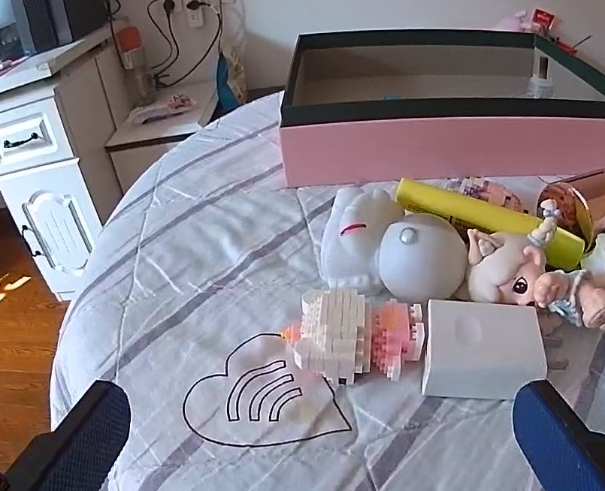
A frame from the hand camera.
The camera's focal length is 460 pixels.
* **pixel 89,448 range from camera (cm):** 8.4
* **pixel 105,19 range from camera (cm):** 124.2
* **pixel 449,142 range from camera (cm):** 30.1
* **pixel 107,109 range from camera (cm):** 121.1
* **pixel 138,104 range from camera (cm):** 136.4
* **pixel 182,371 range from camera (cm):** 20.2
